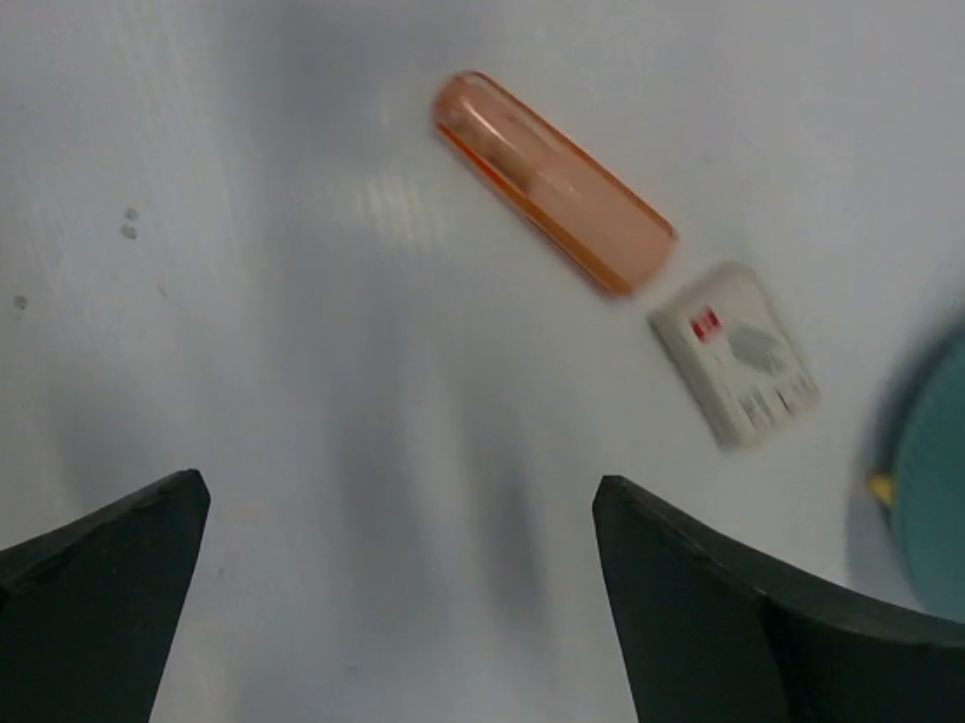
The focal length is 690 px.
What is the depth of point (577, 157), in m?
0.201
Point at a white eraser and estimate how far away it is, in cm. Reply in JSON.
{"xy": [735, 352], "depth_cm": 21.5}
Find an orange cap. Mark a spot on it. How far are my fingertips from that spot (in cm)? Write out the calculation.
Where the fingertips would meet: at (395, 490), depth ~ 14.9 cm
Orange cap: at (553, 182), depth ~ 20.1 cm
Forward = object depth - fingertip depth = 20.1 - 14.9 = 5.2 cm
Right of the fingertips ~ 4.4 cm
Down from the fingertips ~ -8.4 cm
Straight-line distance = sqrt(forward**2 + right**2 + down**2) = sqrt(5.2**2 + 4.4**2 + (-8.4)**2) = 10.8 cm
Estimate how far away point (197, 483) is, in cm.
14.8
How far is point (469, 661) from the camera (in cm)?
24.4
